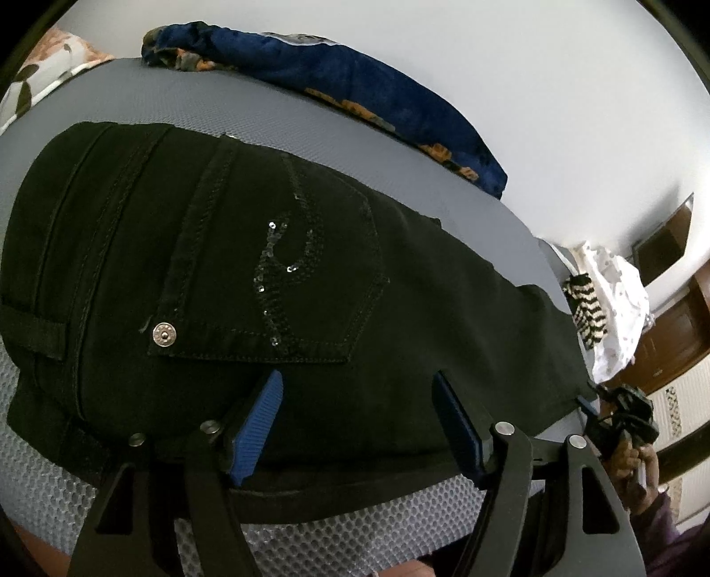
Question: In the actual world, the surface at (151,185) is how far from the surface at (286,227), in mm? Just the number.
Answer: 91

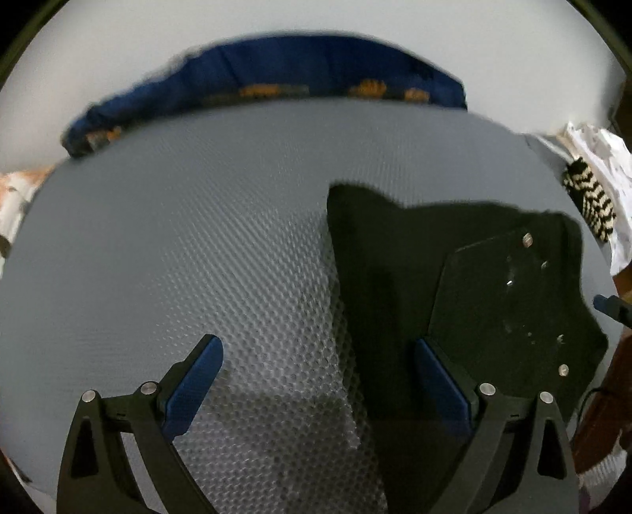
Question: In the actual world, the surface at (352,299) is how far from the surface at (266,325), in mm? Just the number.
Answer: 53

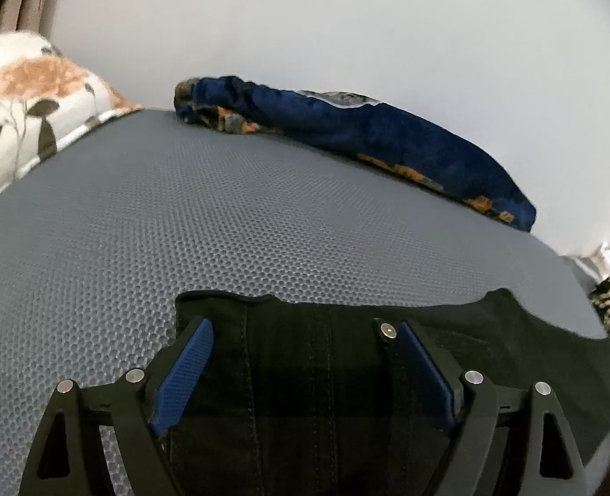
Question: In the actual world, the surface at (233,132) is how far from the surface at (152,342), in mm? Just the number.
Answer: 357

